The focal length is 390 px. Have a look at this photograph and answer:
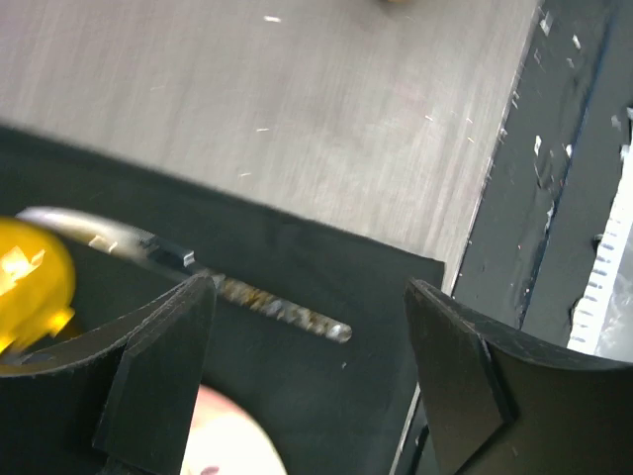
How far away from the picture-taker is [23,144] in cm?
25.3

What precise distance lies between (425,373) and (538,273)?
0.724 feet

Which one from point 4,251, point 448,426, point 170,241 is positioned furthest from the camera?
point 170,241

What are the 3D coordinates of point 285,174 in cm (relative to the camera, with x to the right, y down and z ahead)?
(-2.3, -4.7, 27.9)

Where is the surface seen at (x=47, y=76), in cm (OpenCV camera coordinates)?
(-18.4, -11.1, 26.2)

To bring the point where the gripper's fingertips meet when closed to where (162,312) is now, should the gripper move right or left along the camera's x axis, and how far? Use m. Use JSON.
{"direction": "left", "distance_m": 0.039}

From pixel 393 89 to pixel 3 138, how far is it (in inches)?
10.57

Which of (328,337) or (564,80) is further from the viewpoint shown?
(564,80)

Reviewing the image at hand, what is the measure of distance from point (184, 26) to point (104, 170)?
116 millimetres

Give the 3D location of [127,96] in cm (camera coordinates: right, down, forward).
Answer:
(-13.2, -10.0, 26.8)

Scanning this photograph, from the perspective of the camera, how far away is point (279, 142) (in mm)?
279

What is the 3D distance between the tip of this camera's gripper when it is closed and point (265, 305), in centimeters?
12.4

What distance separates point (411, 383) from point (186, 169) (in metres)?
0.222

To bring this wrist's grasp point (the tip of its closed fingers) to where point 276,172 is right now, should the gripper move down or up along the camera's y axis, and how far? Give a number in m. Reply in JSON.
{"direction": "up", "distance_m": 0.066}

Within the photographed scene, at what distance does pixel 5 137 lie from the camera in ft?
0.828

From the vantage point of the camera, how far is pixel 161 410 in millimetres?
99

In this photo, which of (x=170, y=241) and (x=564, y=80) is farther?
(x=564, y=80)

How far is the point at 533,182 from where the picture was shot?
0.982 feet

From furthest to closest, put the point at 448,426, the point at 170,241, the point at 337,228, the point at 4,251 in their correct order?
the point at 337,228, the point at 170,241, the point at 4,251, the point at 448,426

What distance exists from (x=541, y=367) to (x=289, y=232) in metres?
0.216

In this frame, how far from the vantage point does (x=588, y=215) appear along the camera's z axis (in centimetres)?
30.2

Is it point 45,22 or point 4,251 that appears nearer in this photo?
point 4,251

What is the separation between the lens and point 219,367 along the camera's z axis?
0.873 feet

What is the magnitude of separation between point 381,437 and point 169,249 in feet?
0.656

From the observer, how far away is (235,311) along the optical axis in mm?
266

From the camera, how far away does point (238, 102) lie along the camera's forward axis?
27.6 centimetres

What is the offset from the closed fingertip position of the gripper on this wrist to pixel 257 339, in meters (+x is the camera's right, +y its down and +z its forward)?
(-0.038, 0.051, 0.119)
